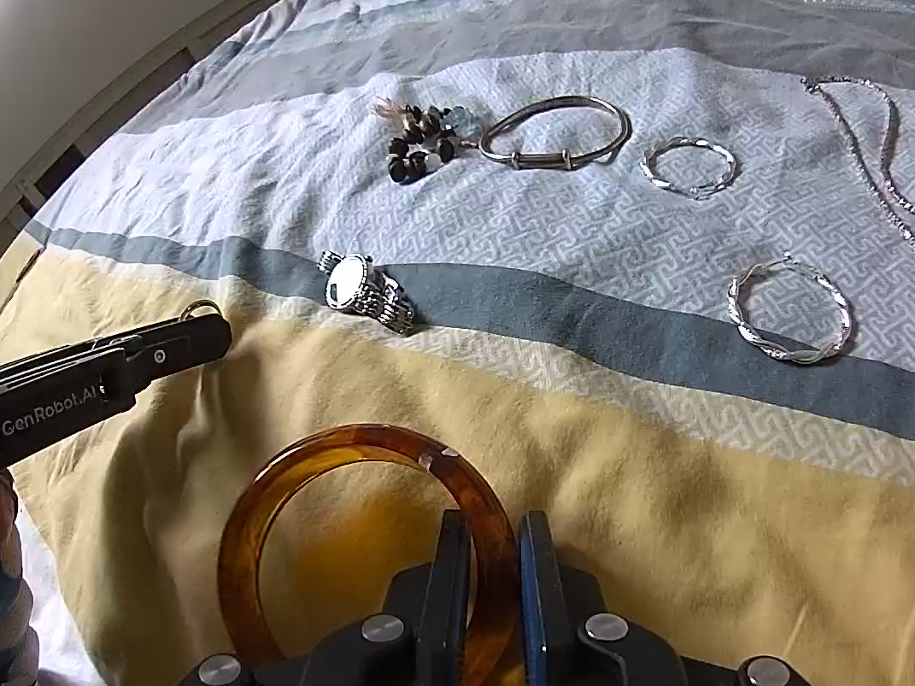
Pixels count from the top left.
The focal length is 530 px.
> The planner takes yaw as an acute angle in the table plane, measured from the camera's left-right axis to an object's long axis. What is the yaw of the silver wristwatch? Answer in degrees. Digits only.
52
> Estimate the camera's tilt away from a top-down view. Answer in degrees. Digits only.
43
